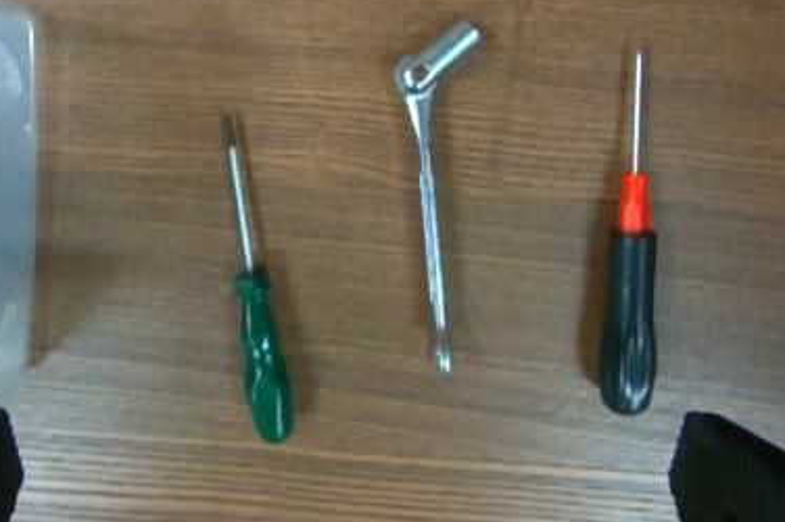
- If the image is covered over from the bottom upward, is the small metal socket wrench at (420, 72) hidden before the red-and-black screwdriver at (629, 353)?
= no
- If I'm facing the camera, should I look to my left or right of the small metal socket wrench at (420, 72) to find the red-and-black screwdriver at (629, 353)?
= left
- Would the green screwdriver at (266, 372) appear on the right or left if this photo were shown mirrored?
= right
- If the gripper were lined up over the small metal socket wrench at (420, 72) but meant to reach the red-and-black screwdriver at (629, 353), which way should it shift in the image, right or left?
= right
